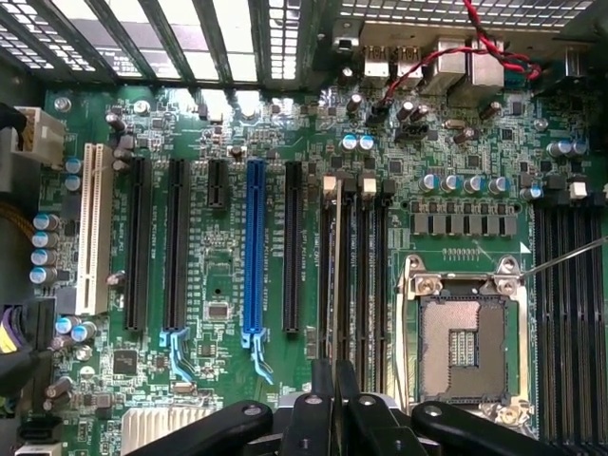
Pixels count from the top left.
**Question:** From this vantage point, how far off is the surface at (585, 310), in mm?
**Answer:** Close to 213 mm.

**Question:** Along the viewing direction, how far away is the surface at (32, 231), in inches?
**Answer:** 7.7 in.

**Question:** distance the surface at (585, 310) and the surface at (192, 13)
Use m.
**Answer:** Straight line: 0.254 m.

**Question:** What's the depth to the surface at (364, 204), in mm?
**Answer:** The camera is 204 mm from the surface at (364, 204).

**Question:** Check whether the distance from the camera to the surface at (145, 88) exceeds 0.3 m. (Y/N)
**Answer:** N.

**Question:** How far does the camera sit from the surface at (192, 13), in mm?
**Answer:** 148 mm.

